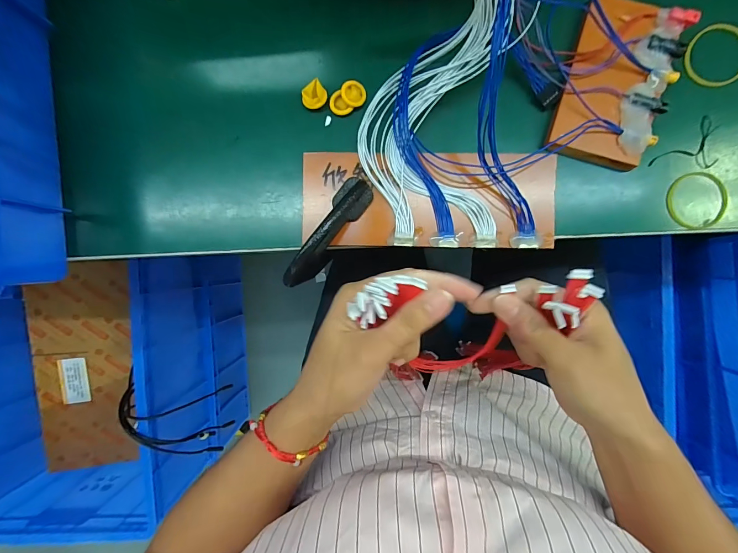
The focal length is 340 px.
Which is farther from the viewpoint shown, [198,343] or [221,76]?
[198,343]

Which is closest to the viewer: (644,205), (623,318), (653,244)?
(644,205)

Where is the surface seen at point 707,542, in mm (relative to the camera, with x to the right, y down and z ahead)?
(248, 195, 251)

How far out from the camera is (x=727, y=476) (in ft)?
1.817

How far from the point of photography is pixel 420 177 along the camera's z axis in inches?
10.56

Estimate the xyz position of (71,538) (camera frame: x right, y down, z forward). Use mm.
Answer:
(-509, 449, 587)

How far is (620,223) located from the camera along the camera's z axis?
0.893ft

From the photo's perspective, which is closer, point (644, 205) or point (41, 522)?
point (644, 205)

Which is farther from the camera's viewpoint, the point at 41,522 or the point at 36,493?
the point at 36,493

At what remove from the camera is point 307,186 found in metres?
0.275

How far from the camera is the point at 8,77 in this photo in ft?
0.795

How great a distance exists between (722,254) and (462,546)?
24.45 inches

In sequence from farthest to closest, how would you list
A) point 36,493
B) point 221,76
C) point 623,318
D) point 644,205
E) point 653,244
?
point 36,493 > point 623,318 > point 653,244 > point 221,76 > point 644,205

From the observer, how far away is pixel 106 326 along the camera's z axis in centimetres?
72.9

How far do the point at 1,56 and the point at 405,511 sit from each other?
16.24 inches

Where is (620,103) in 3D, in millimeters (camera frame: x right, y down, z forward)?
(192, -132, 261)

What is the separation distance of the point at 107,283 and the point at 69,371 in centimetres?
20.0

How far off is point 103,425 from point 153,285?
380mm

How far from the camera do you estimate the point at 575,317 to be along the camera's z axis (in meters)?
0.229

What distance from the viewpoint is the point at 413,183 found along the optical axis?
0.884 feet

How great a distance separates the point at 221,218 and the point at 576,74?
0.305 m

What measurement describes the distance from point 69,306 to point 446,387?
0.773 m

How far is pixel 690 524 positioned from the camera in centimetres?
25.3
